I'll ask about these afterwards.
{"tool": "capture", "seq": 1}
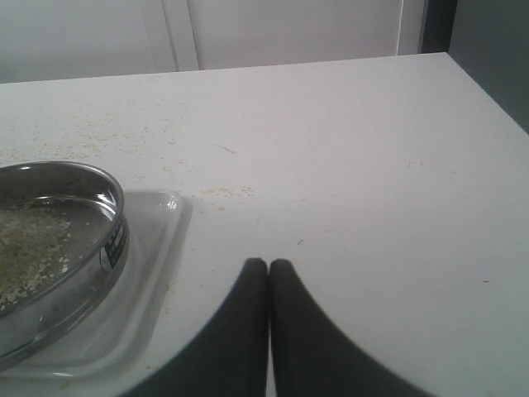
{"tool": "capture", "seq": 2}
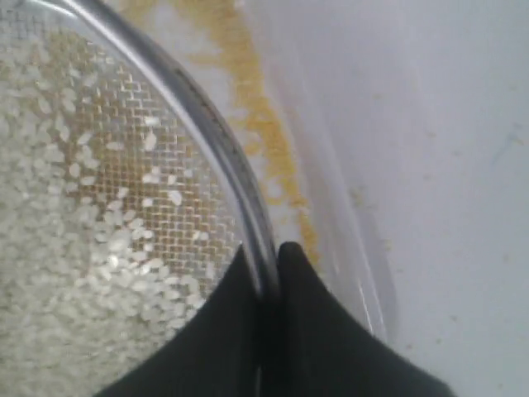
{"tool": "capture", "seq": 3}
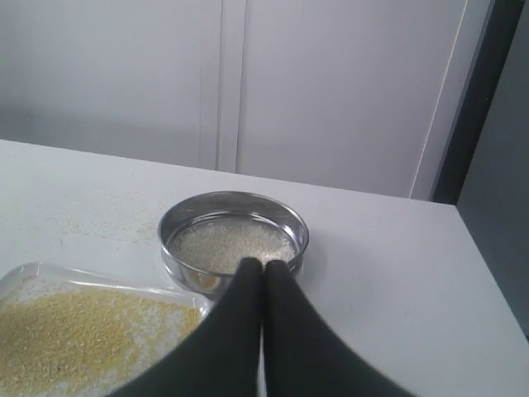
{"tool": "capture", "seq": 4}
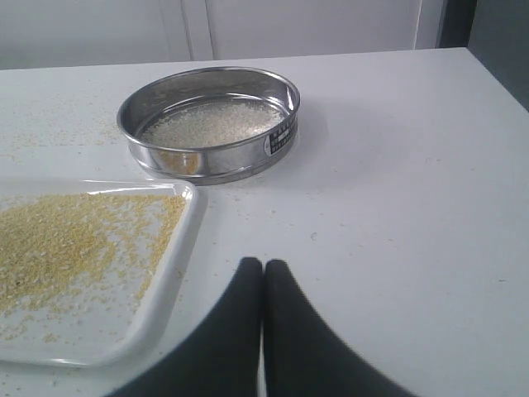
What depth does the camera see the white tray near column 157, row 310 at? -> Approximately 302 millimeters
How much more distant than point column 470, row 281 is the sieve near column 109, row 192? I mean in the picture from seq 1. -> Approximately 53 millimeters
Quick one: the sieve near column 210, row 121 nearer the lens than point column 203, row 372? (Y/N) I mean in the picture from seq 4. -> N
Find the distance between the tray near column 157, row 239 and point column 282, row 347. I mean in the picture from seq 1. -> Approximately 310 millimeters
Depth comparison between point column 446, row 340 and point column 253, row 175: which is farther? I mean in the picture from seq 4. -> Point column 253, row 175
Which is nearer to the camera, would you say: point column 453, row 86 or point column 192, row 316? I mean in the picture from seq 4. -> Point column 192, row 316
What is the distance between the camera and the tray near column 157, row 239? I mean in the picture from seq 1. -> Approximately 368 millimeters
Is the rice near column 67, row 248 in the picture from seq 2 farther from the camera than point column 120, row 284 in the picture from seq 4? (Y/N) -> N
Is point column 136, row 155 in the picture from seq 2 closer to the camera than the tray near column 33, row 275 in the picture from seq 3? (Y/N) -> Y
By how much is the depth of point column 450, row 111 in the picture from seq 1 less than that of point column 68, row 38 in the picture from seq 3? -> 524 millimeters
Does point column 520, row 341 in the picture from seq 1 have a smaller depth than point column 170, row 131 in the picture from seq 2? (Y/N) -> N
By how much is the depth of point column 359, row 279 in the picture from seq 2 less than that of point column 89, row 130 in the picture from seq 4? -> 389 millimeters
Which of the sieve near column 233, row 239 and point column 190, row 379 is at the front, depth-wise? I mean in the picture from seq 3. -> Point column 190, row 379
